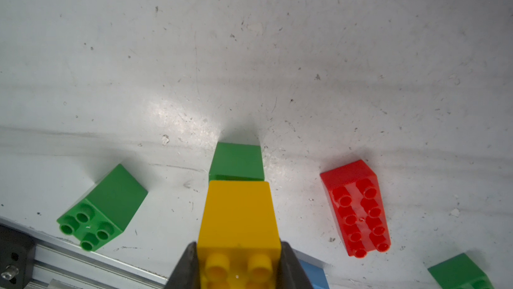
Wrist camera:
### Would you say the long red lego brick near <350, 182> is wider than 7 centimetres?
No.

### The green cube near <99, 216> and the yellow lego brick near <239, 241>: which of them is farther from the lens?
The green cube sits farther back.

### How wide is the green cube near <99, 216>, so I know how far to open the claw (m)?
0.032 metres, roughly.

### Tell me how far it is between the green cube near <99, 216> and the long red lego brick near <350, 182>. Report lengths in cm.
Looks like 16.3 centimetres.

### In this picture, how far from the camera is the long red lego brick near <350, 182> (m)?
0.141 metres from the camera.

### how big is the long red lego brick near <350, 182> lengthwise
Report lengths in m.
I'd put the long red lego brick near <350, 182> at 0.066 metres.

